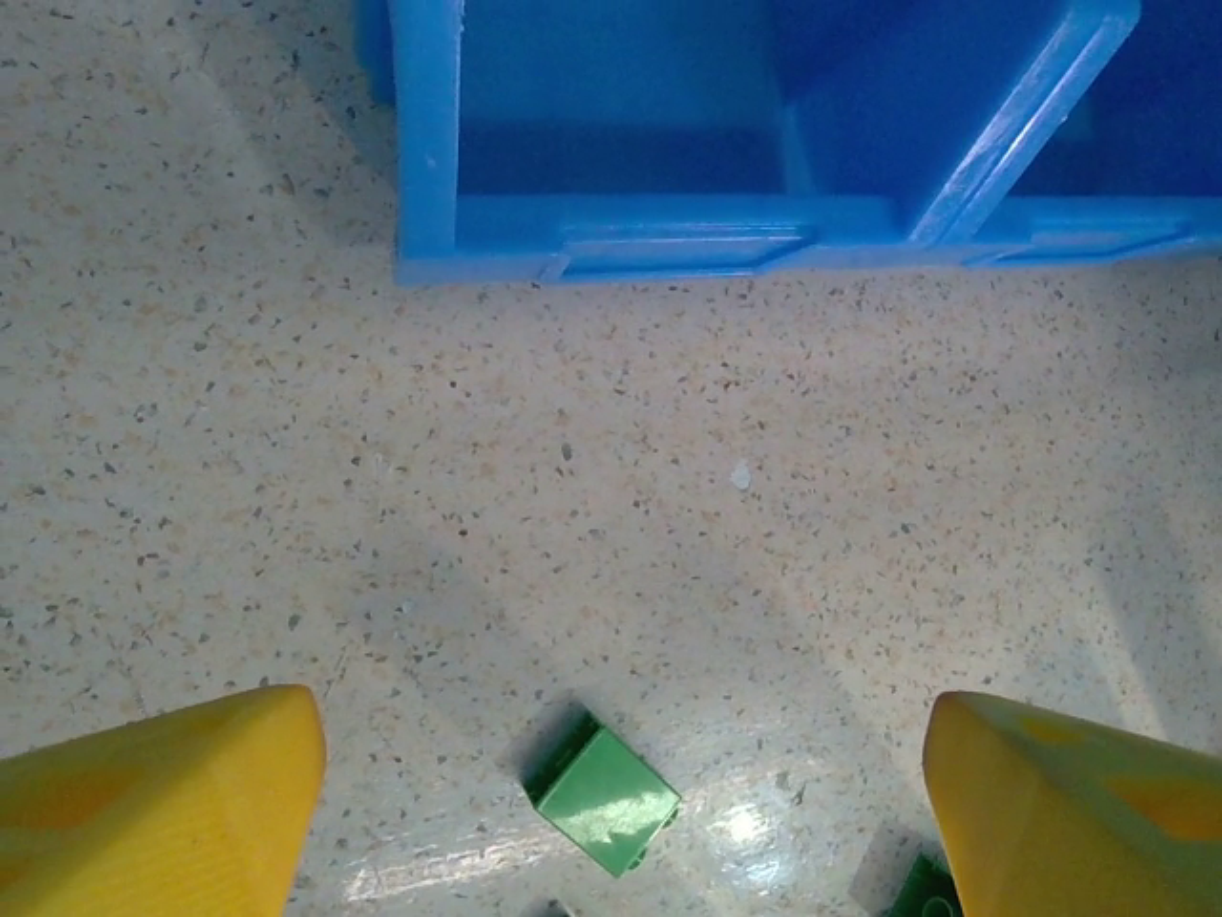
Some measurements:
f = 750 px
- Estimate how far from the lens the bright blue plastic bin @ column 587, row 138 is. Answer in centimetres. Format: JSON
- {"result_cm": 23.8}
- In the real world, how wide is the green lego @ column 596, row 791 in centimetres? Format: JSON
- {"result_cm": 4.1}
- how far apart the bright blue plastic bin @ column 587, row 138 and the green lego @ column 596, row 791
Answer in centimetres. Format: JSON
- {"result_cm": 20.5}
